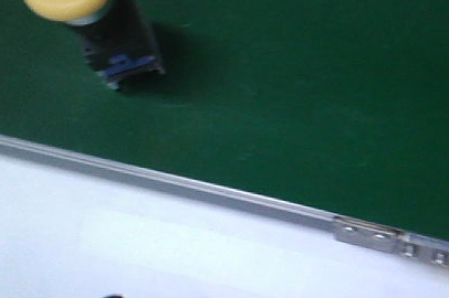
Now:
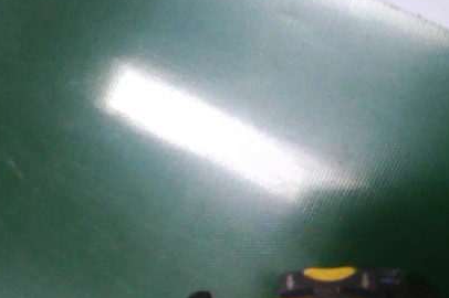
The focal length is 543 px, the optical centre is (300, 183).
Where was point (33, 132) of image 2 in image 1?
[32, 25]
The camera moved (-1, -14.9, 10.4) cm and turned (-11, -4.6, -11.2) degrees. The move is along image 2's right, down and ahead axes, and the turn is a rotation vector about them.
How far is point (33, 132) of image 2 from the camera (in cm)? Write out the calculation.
Match in image 1: (32, 25)
Lens distortion: small
Without the rotation = (32, 25) rotated by (11, 4.6, 11.2) degrees = (111, -137)
Shift in y = -137 − 132 = -269 px
Pixels from centre = -137 − 183 = -320 px
Depth = (focal length × move down − pixels from centre × move ahead) ÷ shift = (543 × (-14.9) − (-320) × 10.4) ÷ (-269) = (-8090.7 − (-3328)) ÷ (-269) = -4762.7 ÷ (-269) = 17.7 cm
